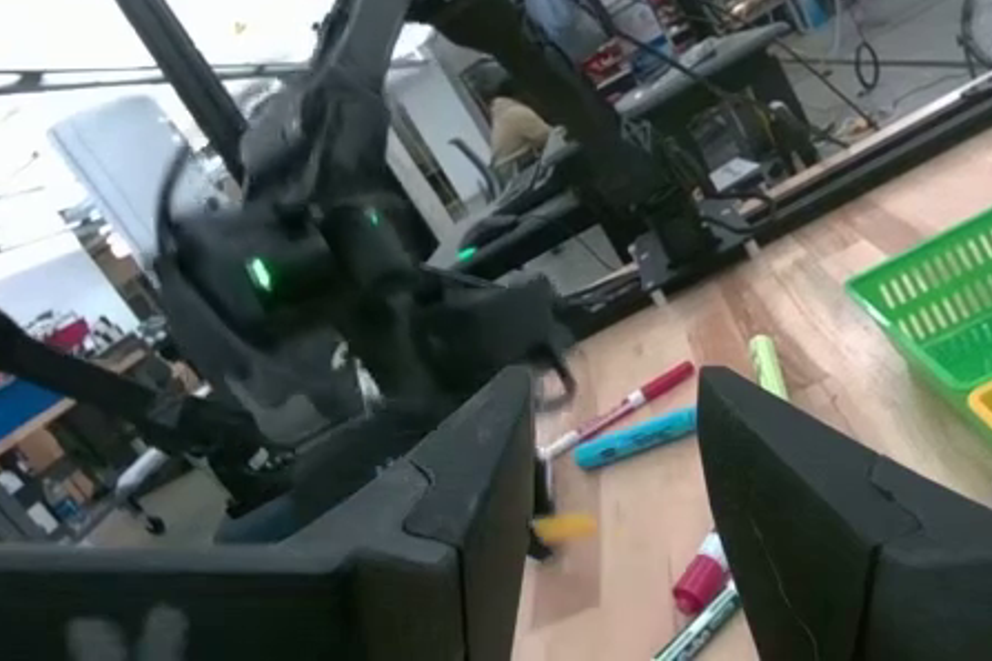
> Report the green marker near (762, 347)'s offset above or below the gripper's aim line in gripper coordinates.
0.179 m down
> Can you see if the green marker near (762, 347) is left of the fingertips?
No
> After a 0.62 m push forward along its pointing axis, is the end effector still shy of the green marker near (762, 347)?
No
